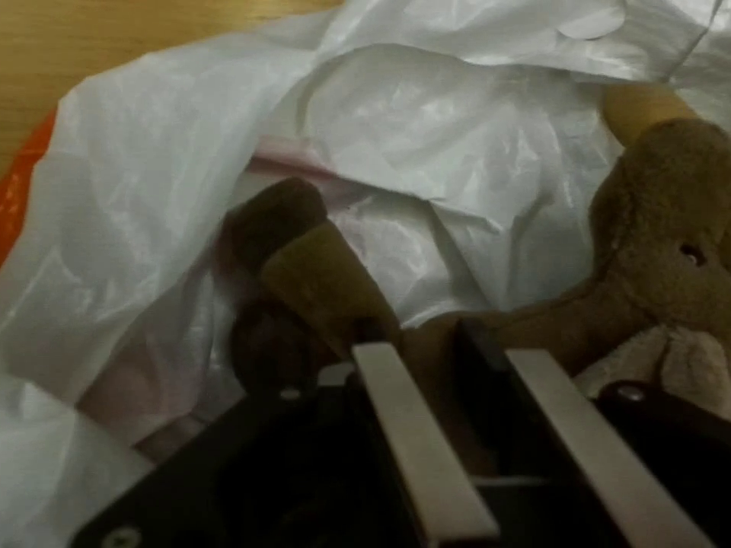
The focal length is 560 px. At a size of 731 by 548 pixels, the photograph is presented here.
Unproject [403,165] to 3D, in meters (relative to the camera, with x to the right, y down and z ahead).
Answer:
(0.013, -0.037, 0.191)

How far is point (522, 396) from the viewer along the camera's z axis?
11.3 cm

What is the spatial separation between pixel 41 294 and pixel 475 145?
0.15m

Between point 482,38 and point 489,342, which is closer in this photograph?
point 489,342

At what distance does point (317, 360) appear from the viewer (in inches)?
5.88

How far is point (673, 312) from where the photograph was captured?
14.2 centimetres

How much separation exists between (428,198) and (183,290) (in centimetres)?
8.6

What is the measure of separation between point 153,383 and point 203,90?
9.4cm

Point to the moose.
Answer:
(577, 323)

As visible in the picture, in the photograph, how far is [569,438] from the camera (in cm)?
9.8

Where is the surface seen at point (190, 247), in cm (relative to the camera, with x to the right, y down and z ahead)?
(-5.2, -0.8, 16.3)

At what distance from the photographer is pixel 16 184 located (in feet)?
0.52

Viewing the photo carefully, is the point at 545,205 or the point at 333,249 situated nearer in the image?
the point at 333,249

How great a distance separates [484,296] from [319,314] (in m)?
0.07

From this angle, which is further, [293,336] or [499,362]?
[293,336]

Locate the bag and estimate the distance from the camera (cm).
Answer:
(134, 199), 16.2 cm

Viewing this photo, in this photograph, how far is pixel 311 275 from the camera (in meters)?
0.15

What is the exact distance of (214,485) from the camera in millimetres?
94

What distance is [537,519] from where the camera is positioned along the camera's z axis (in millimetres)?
89
